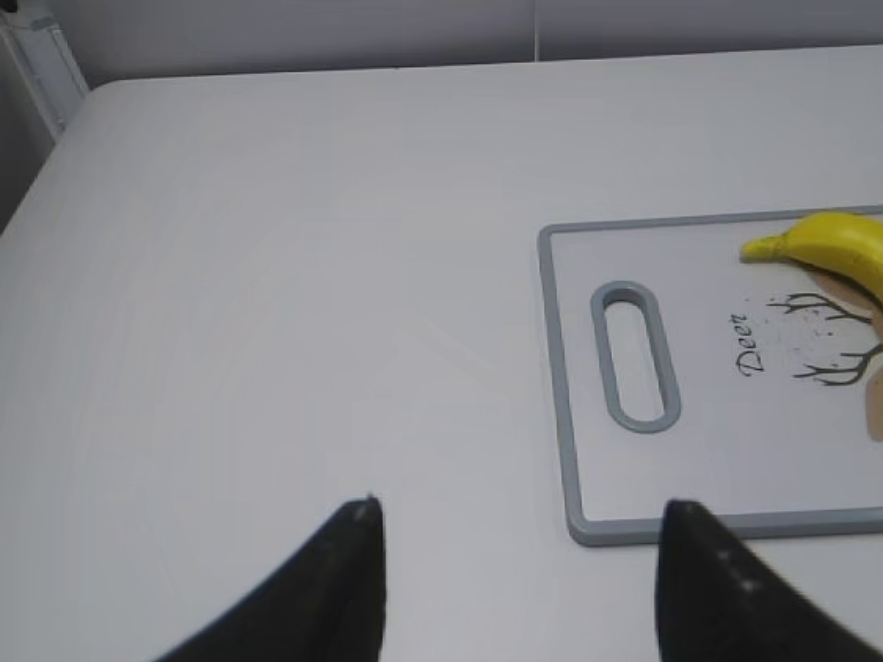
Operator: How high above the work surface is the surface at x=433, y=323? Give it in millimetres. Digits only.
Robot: 0
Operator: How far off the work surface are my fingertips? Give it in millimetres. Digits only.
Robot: 228
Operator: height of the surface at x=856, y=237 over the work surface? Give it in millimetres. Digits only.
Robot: 34
